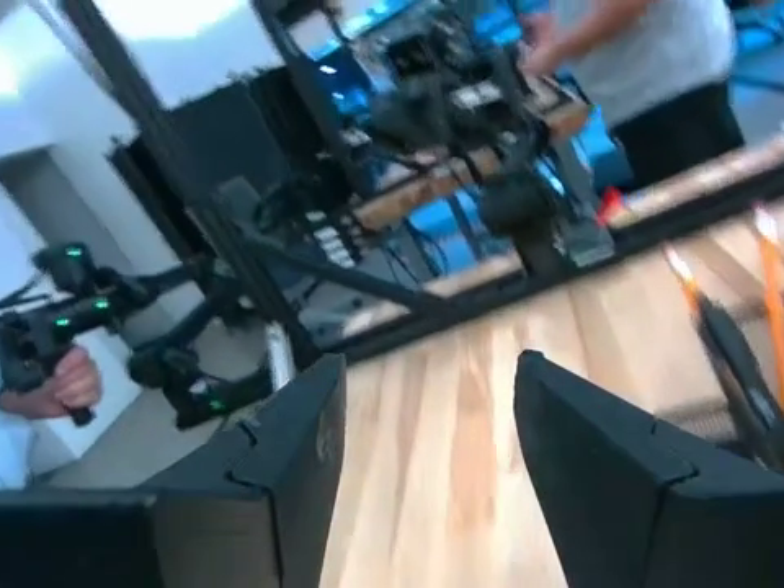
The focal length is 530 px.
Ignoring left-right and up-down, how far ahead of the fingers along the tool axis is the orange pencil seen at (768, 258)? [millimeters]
Around 201 mm.
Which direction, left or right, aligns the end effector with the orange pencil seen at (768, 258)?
Right.
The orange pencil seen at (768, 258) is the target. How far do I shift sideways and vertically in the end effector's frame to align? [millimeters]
212 mm to the right and 34 mm down.
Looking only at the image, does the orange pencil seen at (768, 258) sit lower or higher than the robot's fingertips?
Higher.
